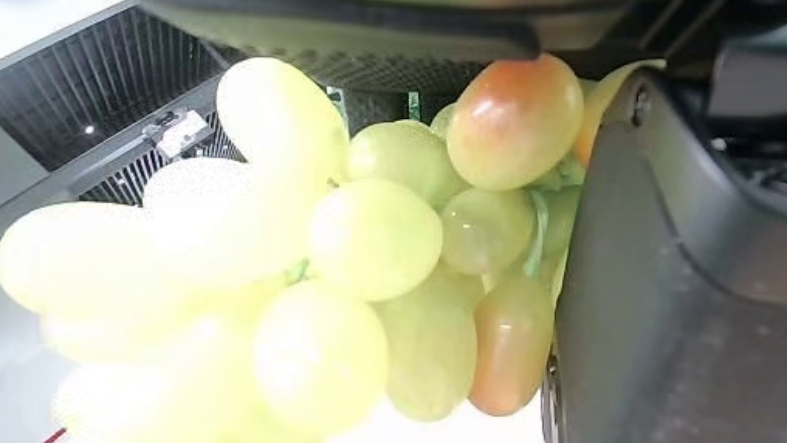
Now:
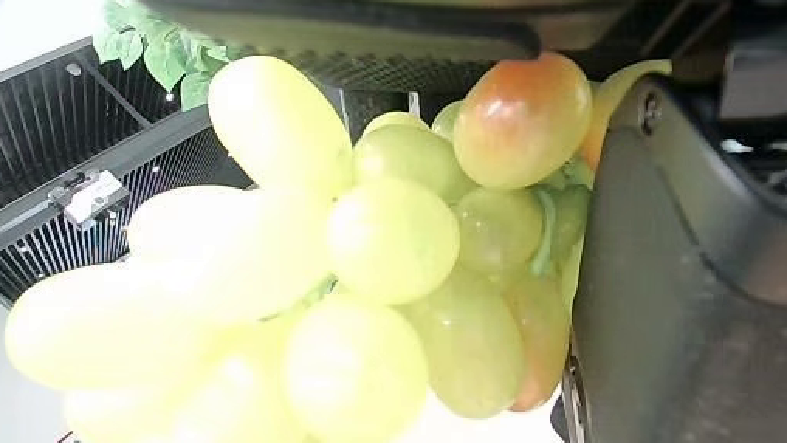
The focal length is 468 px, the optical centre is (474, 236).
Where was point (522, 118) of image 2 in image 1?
moved
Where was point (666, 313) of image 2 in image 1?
moved
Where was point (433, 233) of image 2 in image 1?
moved
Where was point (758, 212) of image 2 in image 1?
on the gripper
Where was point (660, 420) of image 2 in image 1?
on the gripper
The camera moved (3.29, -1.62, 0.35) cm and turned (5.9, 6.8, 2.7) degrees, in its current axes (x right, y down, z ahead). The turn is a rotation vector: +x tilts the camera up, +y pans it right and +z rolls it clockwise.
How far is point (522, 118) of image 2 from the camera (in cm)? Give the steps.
Match in image 1: it moved, so can't triangulate
Depth by eye ~ 7.8 cm
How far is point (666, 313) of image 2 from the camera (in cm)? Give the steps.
Match in image 1: it moved, so can't triangulate
Depth by eye ~ 6.0 cm
